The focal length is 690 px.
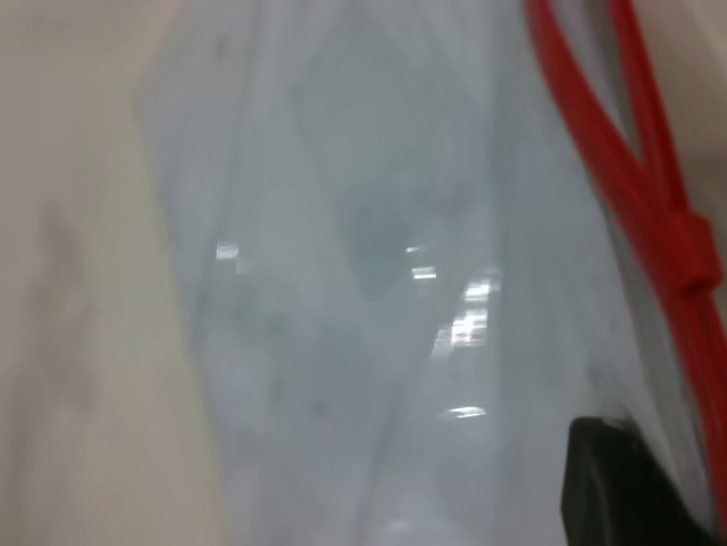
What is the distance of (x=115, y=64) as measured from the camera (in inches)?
14.22

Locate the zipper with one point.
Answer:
(613, 137)

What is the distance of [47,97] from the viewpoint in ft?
1.332

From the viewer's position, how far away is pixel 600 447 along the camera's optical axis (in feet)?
0.361

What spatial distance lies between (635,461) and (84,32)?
378 millimetres

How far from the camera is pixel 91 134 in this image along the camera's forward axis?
372 mm

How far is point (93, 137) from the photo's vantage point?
371 mm

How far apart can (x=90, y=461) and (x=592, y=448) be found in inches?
12.36

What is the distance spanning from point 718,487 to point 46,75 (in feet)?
1.359

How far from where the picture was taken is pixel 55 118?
1.308 ft

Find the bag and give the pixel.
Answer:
(375, 286)

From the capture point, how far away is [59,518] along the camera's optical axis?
1.247 ft

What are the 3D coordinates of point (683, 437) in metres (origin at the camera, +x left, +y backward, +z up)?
(-0.054, -0.115, -0.026)

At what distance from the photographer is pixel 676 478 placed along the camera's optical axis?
11.6 centimetres

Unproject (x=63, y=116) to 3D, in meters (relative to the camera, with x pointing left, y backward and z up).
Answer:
(0.166, -0.393, 0.092)
